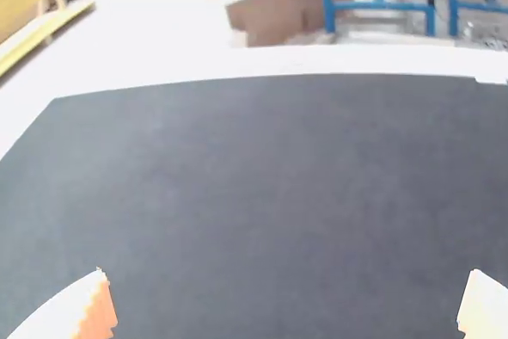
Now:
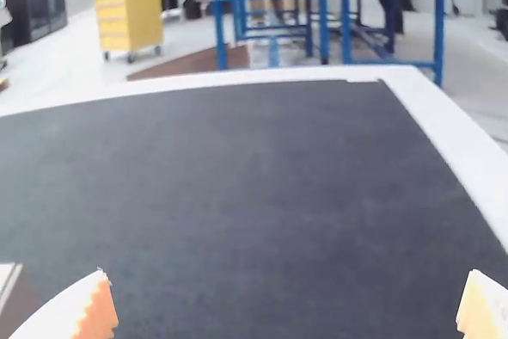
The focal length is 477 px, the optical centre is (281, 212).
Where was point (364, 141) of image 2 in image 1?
[497, 181]
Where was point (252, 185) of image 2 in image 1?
[386, 243]
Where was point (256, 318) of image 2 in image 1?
out of view
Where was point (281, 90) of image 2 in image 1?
[406, 87]
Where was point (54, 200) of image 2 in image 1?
[164, 242]
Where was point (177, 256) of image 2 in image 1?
out of view
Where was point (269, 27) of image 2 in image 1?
out of view
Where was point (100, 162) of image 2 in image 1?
[213, 185]
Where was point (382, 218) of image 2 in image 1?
out of view
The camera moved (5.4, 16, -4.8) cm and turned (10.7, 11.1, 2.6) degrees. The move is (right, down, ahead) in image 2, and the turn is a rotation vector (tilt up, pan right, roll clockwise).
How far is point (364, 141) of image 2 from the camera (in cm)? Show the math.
Match in image 1: (497, 181)
Lens distortion: too large to triangulate
Estimated depth ≈ 66.4 cm
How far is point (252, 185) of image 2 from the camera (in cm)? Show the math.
Match in image 1: (386, 243)
Lens distortion: small
Corrected for the turn = (386, 243) rotated by (-10.7, -11.1, -2.6) degrees = (297, 330)
Disparity in y = 330 − 185 = 145 px
Pixels from centre = 330 − 212 = 118 px
Depth = (focal length × move down − pixels from centre × move ahead) ÷ disparity = (477 × 16 − 118 × (-4.8)) ÷ 145 = (7632 − (-566.4)) ÷ 145 = 8198.4 ÷ 145 = 56.5 cm
